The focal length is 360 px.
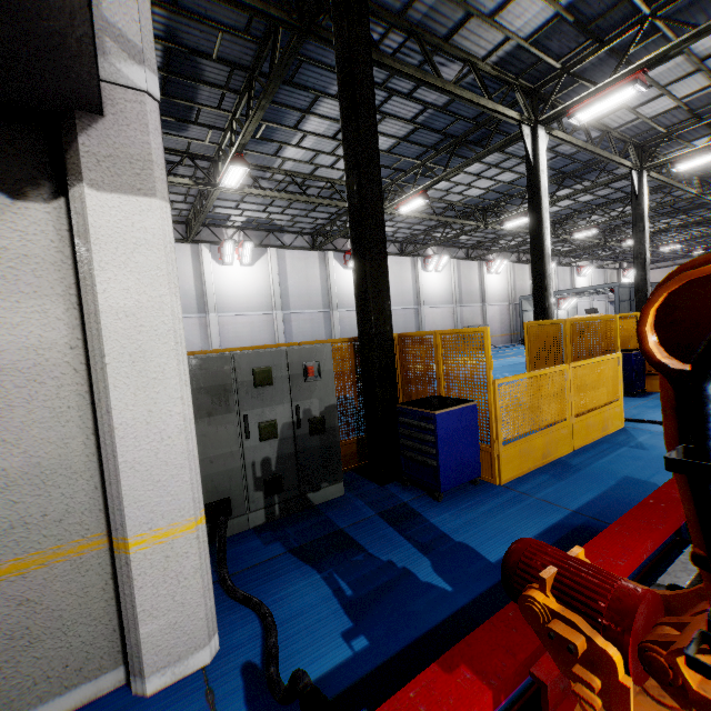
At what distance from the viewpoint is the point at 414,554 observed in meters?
3.64

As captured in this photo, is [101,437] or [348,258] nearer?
[101,437]

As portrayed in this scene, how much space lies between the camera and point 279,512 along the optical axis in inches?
182

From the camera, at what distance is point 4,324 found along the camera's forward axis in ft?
7.07

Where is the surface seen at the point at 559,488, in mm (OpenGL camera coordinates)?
(2755, -1794, -4805)

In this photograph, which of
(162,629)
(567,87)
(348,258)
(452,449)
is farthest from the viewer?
(348,258)

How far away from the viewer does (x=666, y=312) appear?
1035 millimetres

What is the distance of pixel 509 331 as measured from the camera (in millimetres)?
34844

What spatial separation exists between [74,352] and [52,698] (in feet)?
7.30

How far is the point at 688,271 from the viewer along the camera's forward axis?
977 millimetres

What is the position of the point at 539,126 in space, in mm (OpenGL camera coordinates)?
(5439, 6786, -10516)

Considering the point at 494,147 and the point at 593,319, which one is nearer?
the point at 593,319

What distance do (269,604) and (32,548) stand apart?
1830 mm

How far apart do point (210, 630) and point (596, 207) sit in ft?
93.7

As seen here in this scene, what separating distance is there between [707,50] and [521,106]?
15.8ft

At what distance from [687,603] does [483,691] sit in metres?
0.95

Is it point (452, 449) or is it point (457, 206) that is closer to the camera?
point (452, 449)

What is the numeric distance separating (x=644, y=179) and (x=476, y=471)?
16.6 m

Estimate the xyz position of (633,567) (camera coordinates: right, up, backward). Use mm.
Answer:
(1934, -1471, -2471)

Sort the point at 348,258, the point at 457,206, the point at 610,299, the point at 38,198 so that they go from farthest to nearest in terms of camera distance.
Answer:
the point at 610,299, the point at 348,258, the point at 457,206, the point at 38,198

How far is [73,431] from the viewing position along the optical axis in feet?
7.66

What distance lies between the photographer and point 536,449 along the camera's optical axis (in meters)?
5.52

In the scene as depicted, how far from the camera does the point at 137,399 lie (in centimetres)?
234
